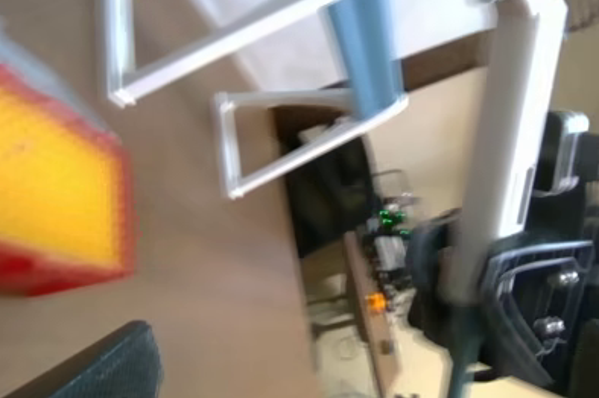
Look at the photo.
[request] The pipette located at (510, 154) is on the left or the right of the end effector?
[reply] I'd say right.
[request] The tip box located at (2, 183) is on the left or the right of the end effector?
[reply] I'd say left.
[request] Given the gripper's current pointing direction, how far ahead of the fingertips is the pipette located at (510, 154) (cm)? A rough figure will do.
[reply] About 14 centimeters.
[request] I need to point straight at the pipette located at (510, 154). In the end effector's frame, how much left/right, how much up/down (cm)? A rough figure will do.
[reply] To center the pipette located at (510, 154) on the tool axis, the gripper moves 6 centimeters right and 2 centimeters down.
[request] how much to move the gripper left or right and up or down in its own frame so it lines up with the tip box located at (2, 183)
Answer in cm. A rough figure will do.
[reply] Move the gripper 17 centimeters left and 3 centimeters down.
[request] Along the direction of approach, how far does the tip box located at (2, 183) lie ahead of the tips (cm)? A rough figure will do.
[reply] Approximately 11 centimeters.
